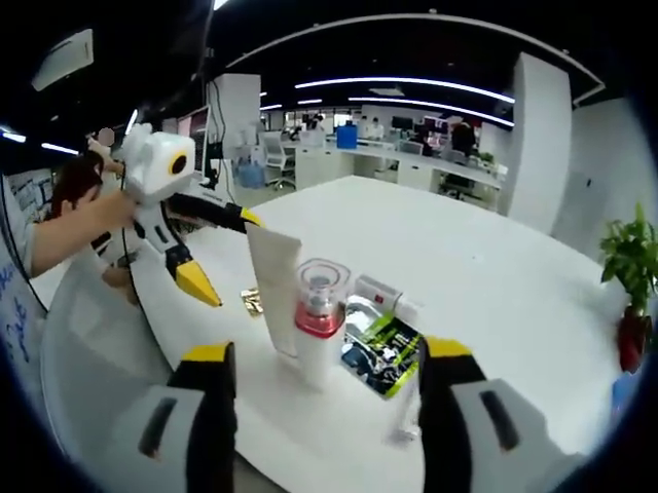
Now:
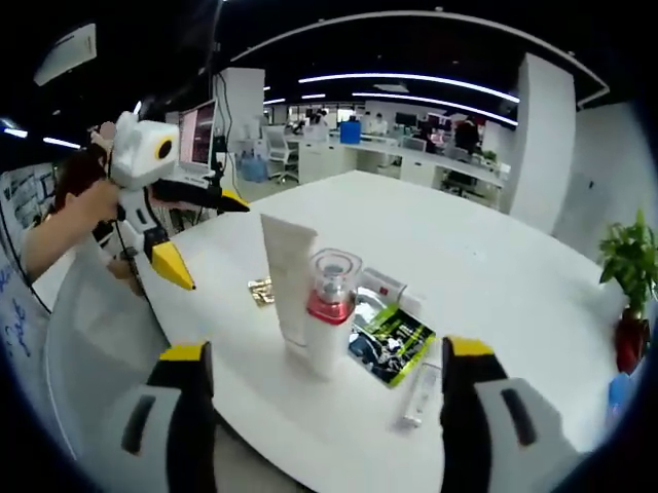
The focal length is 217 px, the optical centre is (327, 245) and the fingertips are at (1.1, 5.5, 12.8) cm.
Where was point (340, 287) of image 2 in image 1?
[328, 299]
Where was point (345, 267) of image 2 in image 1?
[332, 278]
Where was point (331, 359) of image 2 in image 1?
[323, 371]
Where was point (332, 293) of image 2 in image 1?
[320, 305]
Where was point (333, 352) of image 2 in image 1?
[325, 364]
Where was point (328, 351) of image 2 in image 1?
[319, 363]
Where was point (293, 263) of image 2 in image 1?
[280, 274]
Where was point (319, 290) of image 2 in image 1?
[306, 302]
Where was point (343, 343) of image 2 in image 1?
[335, 355]
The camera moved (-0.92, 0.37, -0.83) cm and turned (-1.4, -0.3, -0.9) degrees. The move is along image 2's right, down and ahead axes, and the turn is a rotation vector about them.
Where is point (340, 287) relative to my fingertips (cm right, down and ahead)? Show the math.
In image 1: (328, 299)
Lens distortion: small
With the camera's turn undone = (328, 299) rotated by (1.4, 0.3, 0.9) degrees = (328, 293)
Disparity in x = 328 - 340 = -12 px
Pixels from centre = 328 - 327 = 1 px
Depth = (focal length * move right - pixels from centre * move ahead) / disparity = (217 * (-0.92) - 1 * (-0.83)) / (-12) = (-199.64 - (-0.83)) / (-12) = -198.81 / (-12) = 16.6 cm
Right of the camera = (x - centre x) * depth / focal length = (340 - 327) * 16.6 / 217 = 1.0 cm
Down from the camera = (y - centre y) * depth / focal length = (287 - 245) * 16.6 / 217 = 3.2 cm
Offset = (right, down, depth) - fingertips = (1.0, 3.2, 16.6) - (1.1, 5.5, 12.8) = (-0.1, -2.3, 3.8) cm
Between the fingers? no
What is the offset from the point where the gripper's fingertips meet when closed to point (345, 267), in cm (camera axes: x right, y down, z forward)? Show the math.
In image 1: (332, 278)
Lens distortion: too large to triangulate
Depth ≈ 16.0 cm
Right of the camera = (x - centre x) * depth / focal length = (345 - 327) * 16.0 / 217 = 1.3 cm
Down from the camera = (y - centre y) * depth / focal length = (267 - 245) * 16.0 / 217 = 1.6 cm
Offset = (right, down, depth) - fingertips = (1.3, 1.6, 16.0) - (1.1, 5.5, 12.8) = (0.2, -3.9, 3.2) cm
Between the fingers? no
